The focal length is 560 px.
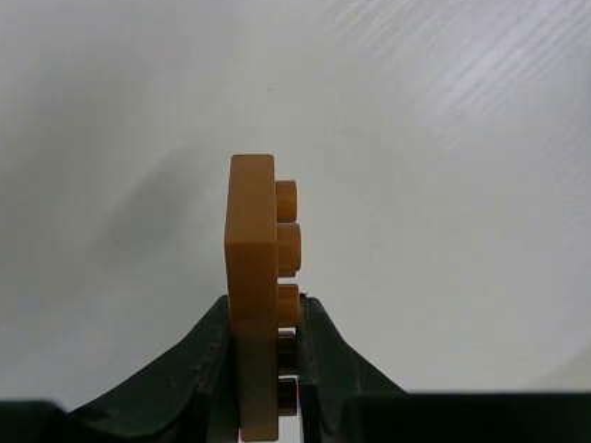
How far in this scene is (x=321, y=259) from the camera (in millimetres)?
212

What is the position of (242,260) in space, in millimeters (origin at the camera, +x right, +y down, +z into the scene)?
(-10, 7, 102)

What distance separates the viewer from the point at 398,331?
232 millimetres

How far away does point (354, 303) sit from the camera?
223mm

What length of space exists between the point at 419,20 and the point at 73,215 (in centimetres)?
13.2

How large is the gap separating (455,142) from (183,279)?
111 mm

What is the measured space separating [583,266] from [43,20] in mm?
222

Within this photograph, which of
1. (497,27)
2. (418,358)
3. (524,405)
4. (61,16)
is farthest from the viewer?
(418,358)

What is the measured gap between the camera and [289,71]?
7.16 inches

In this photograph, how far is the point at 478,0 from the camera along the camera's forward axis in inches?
7.16

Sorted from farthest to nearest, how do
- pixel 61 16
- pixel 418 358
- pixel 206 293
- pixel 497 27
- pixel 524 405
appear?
1. pixel 418 358
2. pixel 206 293
3. pixel 497 27
4. pixel 61 16
5. pixel 524 405

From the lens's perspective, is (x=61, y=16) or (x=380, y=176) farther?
(x=380, y=176)

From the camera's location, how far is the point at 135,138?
0.600 ft

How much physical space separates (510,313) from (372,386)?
0.174m

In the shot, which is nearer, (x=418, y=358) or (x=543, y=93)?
(x=543, y=93)

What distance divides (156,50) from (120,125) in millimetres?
27

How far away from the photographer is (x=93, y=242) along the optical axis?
0.195 m

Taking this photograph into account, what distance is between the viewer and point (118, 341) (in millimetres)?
213

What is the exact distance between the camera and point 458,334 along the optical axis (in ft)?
0.781

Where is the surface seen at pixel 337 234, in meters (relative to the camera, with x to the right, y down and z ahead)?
(0.016, 0.005, 0.209)

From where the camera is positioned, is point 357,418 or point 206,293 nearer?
point 357,418

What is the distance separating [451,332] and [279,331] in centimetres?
13.8

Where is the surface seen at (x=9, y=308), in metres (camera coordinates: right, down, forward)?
(-0.104, 0.032, 0.200)
